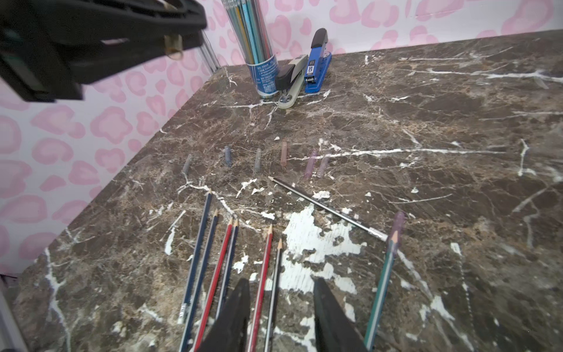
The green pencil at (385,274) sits 149 millimetres from the gripper's fingertips.
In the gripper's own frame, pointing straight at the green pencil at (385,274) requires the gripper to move down.
